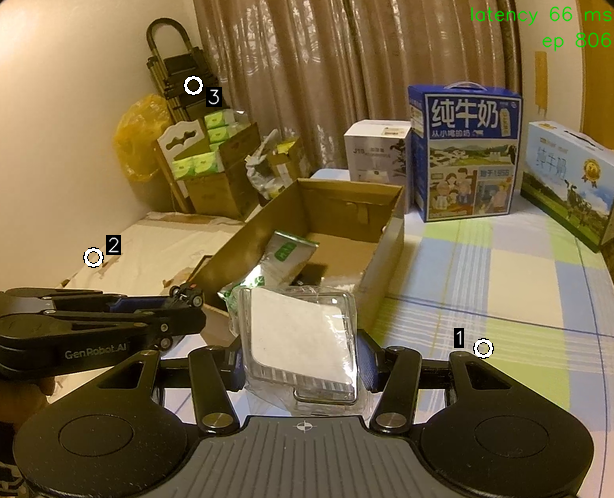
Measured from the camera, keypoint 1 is 1.1 ft away.
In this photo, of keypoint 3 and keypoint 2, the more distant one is keypoint 3.
